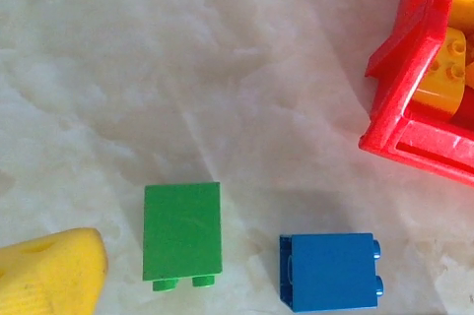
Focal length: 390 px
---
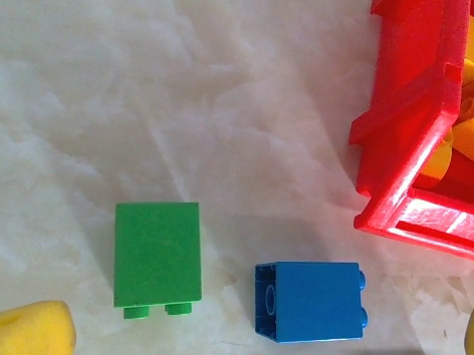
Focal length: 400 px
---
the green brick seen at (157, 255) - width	0.031 m
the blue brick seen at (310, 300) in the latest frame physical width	0.031 m
